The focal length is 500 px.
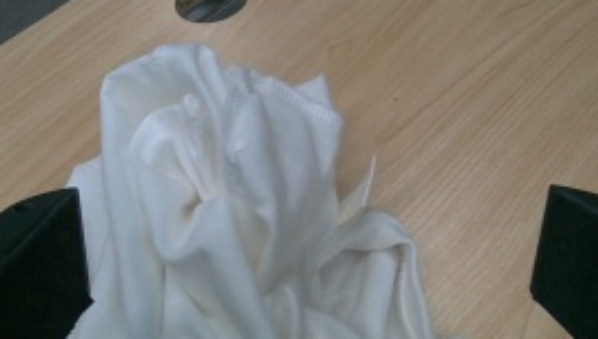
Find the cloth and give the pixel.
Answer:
(228, 187)

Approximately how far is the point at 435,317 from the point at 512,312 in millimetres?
29

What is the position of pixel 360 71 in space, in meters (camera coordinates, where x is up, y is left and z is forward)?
(0.054, -0.033, 0.278)

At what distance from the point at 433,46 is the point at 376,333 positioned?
16.9cm

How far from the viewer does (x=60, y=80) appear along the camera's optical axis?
0.950 ft

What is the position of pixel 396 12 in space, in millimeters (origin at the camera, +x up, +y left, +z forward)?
(94, -58, 303)

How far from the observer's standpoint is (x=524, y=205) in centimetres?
22.4

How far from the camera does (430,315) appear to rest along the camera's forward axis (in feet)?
0.649

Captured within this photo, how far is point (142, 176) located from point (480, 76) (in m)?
0.195

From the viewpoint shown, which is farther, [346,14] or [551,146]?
[346,14]

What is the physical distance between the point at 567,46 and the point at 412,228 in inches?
5.65

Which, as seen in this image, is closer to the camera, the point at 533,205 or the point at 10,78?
the point at 533,205

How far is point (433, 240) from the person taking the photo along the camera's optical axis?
0.713 ft

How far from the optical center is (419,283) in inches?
7.91

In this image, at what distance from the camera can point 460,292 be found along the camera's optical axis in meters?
0.204

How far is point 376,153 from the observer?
0.806 feet

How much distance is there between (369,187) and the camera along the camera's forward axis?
0.766 feet

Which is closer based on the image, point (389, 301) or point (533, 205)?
point (389, 301)
